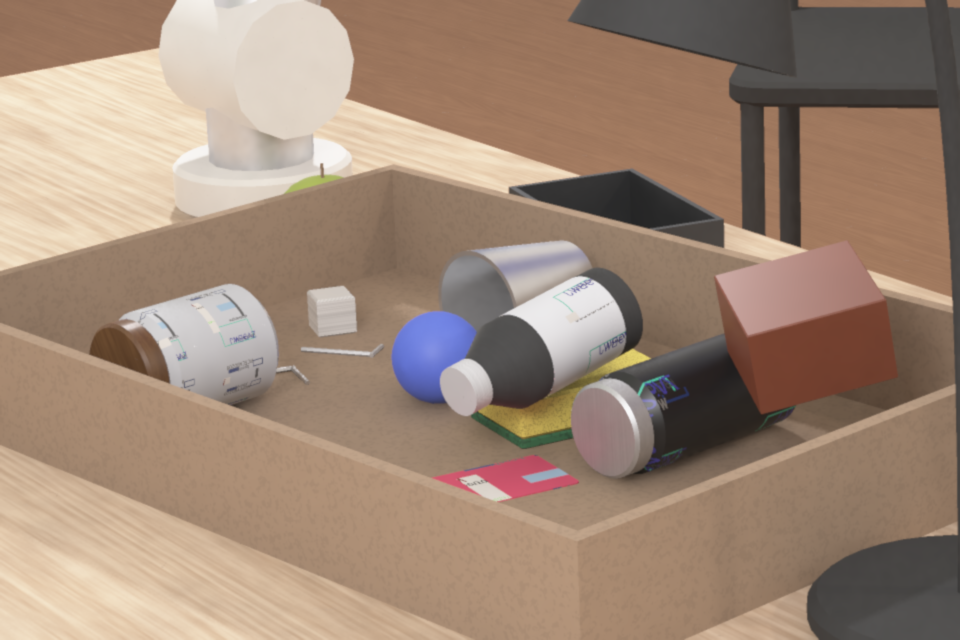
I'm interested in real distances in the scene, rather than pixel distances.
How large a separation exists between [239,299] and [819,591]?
48.3cm

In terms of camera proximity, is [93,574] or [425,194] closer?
[93,574]

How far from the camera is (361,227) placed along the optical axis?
2.149 metres

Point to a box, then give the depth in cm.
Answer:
[806, 326], 170.9 cm

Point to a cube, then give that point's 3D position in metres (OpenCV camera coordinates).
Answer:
[331, 311], at (-0.098, -0.006, 2.033)

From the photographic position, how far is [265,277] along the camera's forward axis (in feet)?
6.889

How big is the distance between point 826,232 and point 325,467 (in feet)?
10.095

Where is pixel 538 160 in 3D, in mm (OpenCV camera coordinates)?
(96, -263, 5104)

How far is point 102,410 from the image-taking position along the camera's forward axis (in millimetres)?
1780

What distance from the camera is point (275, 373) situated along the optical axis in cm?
190.3

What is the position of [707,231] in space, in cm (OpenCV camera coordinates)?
(15.5, -6.0, 211.5)

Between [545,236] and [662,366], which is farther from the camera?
[545,236]

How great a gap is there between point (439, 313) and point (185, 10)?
537mm

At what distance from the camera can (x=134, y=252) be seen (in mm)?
2020

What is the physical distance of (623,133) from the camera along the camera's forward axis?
5248 mm

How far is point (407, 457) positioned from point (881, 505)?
12.13 inches

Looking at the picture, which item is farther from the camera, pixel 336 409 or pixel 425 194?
pixel 425 194

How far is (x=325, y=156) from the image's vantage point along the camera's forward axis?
2355mm

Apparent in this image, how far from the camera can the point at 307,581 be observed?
5.419 ft
